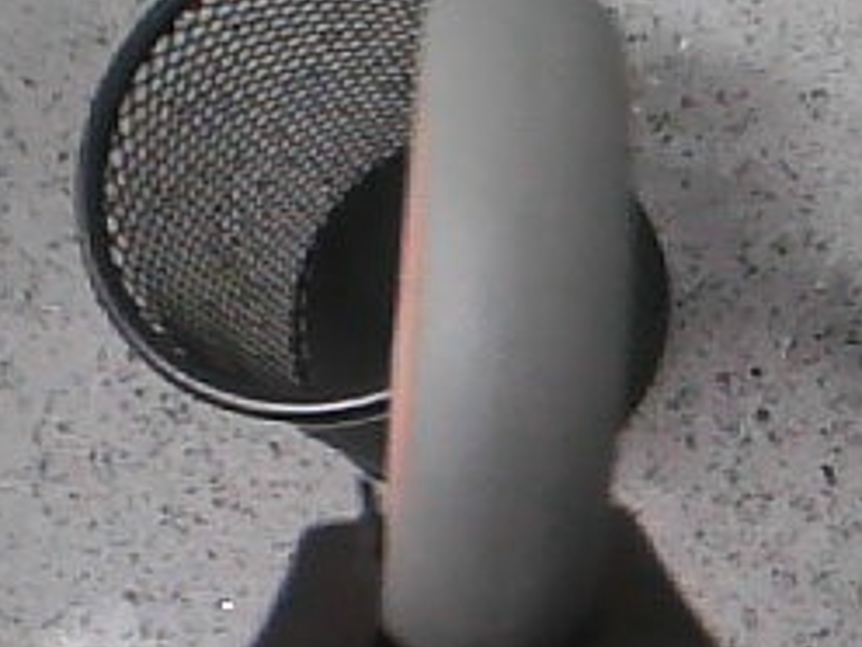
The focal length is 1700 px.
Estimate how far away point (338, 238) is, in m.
0.37
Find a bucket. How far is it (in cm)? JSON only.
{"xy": [359, 168], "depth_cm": 37.2}
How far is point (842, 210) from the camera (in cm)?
35.2
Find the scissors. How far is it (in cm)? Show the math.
Position in the image: (505, 346)
Edges: (398, 313), (633, 333)
Apparent size = √((633 − 398)² + (333 − 313)²) = 236 px
Physical size ≈ 1.2 cm
Distance from the camera = focal length × physical size / apparent size = 1700 × 1.2 / 236 = 8.6 cm
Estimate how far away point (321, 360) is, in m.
0.36
